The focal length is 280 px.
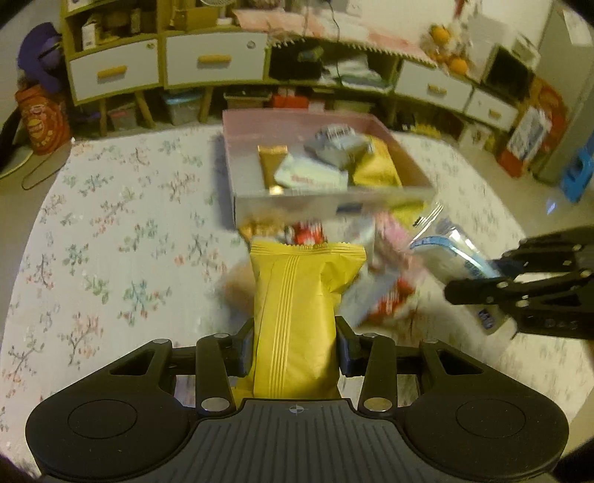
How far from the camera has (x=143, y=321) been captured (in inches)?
8.50

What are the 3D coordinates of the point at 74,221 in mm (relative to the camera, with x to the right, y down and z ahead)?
(-282, -44, 262)

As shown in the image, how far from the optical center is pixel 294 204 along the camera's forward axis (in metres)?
0.28

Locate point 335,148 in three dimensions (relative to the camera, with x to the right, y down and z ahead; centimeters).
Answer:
(5.0, -14.4, 34.8)

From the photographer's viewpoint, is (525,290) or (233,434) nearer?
(233,434)

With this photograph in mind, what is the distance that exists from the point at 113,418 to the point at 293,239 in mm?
201

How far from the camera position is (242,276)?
0.851 feet

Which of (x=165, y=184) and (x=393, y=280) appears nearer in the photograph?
(x=393, y=280)

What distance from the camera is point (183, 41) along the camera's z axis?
0.69 m

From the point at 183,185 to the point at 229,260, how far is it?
133 mm

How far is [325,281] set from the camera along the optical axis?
0.450 feet

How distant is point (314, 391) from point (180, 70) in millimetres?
1086

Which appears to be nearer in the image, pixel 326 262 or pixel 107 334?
pixel 326 262

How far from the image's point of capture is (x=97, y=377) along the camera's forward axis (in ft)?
0.20

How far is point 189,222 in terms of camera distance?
289 mm

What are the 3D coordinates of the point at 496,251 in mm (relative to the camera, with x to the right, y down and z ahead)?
(302, -8, 344)

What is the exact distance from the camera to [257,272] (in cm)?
14.7

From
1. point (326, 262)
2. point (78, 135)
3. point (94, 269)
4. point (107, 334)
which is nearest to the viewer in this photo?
point (326, 262)

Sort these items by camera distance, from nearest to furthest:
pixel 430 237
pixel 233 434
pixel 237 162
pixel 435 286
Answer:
pixel 233 434 → pixel 430 237 → pixel 435 286 → pixel 237 162

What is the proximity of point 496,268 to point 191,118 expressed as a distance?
1175mm

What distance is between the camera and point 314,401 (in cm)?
6.3

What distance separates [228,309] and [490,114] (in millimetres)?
1689

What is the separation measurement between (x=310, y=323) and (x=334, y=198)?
0.19 m
